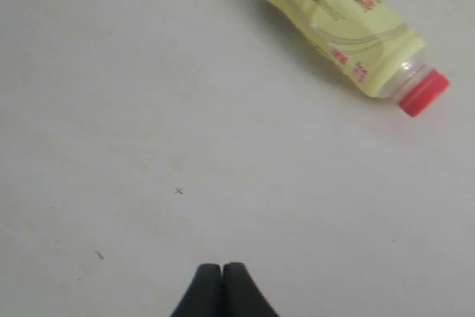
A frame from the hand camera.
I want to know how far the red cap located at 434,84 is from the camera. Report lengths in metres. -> Around 0.337 m.
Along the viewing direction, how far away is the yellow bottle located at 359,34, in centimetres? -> Around 34.3 cm.
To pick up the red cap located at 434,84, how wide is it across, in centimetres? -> Around 1.8 cm.
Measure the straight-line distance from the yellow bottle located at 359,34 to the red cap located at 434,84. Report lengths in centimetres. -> Around 7.4 cm.
